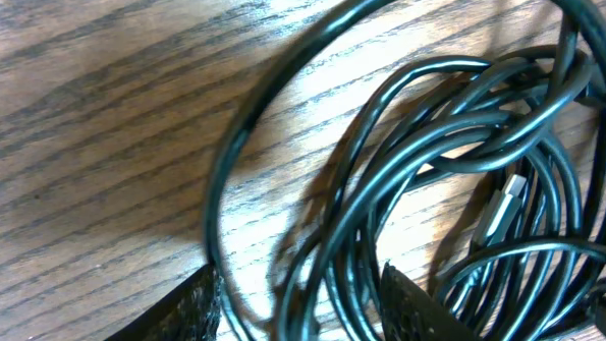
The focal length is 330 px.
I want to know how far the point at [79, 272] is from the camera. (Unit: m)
0.101 m.
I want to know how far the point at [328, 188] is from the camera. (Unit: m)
0.110 m.
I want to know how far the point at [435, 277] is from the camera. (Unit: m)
0.134 m.
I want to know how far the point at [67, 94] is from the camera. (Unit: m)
0.085 m.
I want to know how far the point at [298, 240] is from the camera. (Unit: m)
0.115 m.
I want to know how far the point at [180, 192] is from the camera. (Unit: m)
0.100 m.
